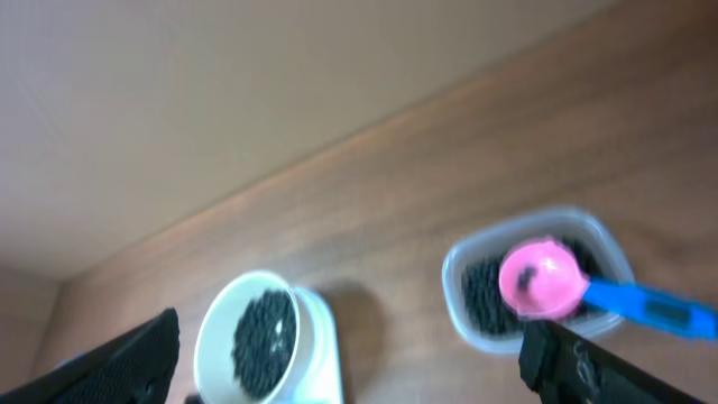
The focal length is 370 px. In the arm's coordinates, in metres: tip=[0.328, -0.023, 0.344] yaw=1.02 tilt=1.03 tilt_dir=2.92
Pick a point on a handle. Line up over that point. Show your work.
Handle: at (679, 315)
Where the gripper would land: (520, 389)
Error right in the image ≈ 0.129 m
Error up in the image ≈ 0.044 m
Image right, in the arm's axes = (cos(yaw), sin(yaw)) = (cos(1.02), sin(1.02)) = (0.523, 0.852)
Image up, in the arm's axes = (-sin(yaw), cos(yaw)) = (-0.852, 0.523)
Move = error right * image right + error up * image up = 0.129 * (0.523, 0.852) + 0.044 * (-0.852, 0.523) = (0.030, 0.133) m
Goal = tip + move = (0.328, -0.023) + (0.030, 0.133) = (0.358, 0.110) m
Distance to move = sqrt(0.030^2 + 0.133^2) = 0.136 m
Lined up before the move (within 0.02 m)? 0.136 >= 0.02, so no
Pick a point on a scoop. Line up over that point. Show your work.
Scoop: at (544, 285)
Where the gripper would land: (520, 389)
Error right in the image ≈ 0.046 m
Error up in the image ≈ 0.091 m
Image right, in the arm's axes = (cos(yaw), sin(yaw)) = (cos(1.02), sin(1.02)) = (0.523, 0.852)
Image up, in the arm's axes = (-sin(yaw), cos(yaw)) = (-0.852, 0.523)
Move = error right * image right + error up * image up = 0.046 * (0.523, 0.852) + 0.091 * (-0.852, 0.523) = (-0.053, 0.087) m
Goal = tip + move = (0.328, -0.023) + (-0.053, 0.087) = (0.275, 0.064) m
Distance to move = sqrt((-0.053)^2 + 0.087^2) = 0.102 m
Lined up before the move (within 0.02 m)? 0.102 >= 0.02, so no
